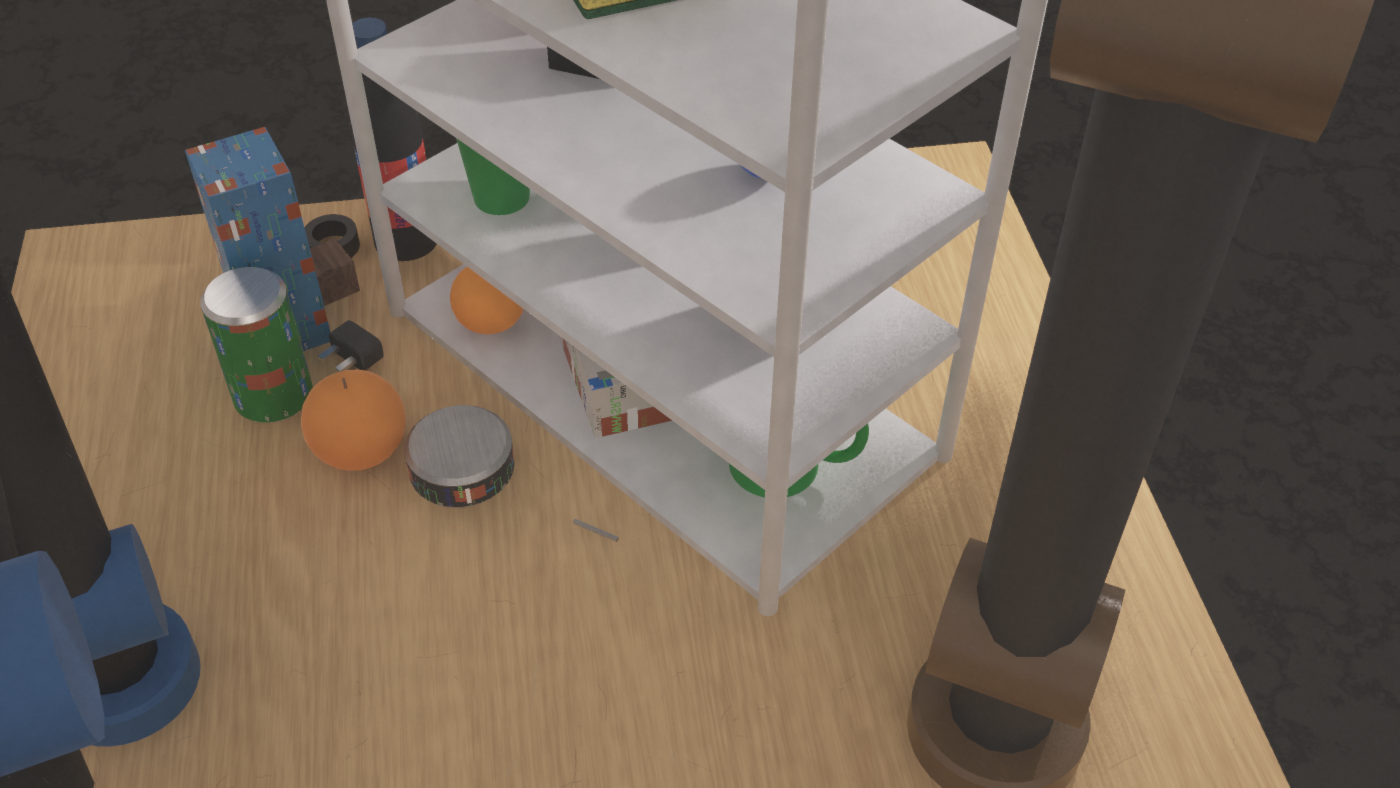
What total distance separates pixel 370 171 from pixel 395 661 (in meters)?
0.40

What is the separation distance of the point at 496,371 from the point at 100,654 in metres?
0.41

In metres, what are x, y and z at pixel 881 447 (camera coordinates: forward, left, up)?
(1.191, -0.148, -0.044)

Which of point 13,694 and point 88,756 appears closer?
point 13,694

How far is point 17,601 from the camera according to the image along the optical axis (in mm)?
544

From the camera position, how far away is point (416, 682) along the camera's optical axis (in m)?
1.05

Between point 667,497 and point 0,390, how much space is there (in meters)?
0.49

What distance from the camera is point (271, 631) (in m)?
1.08

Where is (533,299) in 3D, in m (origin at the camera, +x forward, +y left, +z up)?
(1.116, 0.127, 0.072)

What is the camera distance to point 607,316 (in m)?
1.10

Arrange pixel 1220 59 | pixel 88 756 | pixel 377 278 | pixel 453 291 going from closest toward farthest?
pixel 1220 59
pixel 88 756
pixel 453 291
pixel 377 278

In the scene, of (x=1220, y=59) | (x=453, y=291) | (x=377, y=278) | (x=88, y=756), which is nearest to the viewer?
(x=1220, y=59)

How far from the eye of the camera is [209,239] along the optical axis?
137.1 centimetres

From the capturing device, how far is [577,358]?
1189mm

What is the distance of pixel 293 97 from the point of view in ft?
9.93

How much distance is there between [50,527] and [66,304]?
46.9 centimetres

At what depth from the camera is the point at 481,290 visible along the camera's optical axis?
1233 mm

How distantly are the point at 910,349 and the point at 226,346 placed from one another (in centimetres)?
53.2

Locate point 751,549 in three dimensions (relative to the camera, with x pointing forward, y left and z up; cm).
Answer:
(111.9, -3.9, -11.9)

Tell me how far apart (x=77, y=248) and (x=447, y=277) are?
0.35 metres

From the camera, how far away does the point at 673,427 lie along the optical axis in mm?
1203

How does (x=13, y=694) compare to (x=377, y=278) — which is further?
(x=377, y=278)

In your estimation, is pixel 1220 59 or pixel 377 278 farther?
pixel 377 278
